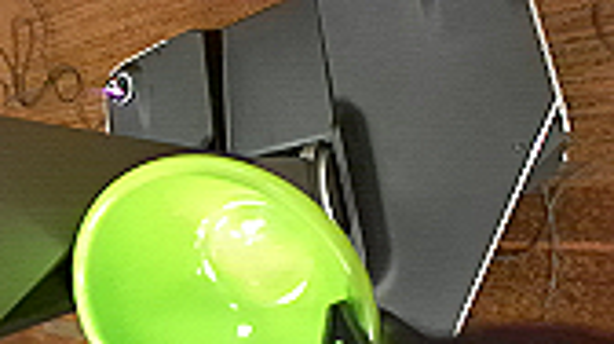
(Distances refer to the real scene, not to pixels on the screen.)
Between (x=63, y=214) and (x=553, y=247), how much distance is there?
652 millimetres

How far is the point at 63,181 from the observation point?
0.14 meters

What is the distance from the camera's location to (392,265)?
0.37 meters

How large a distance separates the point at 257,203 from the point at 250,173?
0.081 ft

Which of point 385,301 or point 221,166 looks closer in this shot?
point 221,166

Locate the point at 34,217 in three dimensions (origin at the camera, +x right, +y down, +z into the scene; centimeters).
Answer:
(-10.5, 1.8, 12.7)

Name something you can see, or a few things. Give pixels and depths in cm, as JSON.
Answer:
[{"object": "empty green bowl", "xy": [224, 258], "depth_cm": 15.7}]

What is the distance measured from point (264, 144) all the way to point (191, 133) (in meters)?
0.12

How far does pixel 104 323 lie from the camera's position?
13.2 cm

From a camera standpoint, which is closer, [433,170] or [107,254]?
[107,254]

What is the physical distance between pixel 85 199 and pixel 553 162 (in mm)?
446

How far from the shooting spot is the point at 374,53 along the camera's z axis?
1.324ft

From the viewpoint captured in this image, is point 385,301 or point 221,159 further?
point 385,301

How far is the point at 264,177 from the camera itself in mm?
109

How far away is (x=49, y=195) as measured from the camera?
5.24 inches

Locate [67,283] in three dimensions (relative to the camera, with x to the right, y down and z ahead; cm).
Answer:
(-10.7, 5.0, 14.8)

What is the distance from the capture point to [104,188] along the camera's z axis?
155 millimetres

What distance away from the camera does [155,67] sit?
1.813 ft
